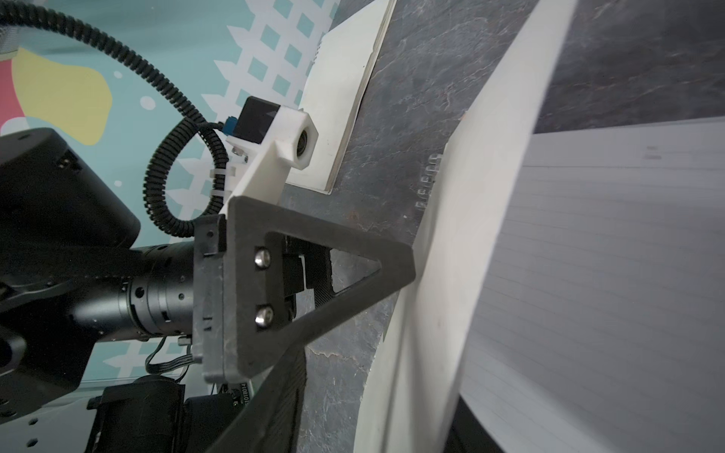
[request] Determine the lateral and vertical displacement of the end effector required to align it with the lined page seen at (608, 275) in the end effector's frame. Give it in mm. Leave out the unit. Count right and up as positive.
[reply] [119, 12]
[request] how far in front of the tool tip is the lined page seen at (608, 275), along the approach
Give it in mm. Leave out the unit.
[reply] 36
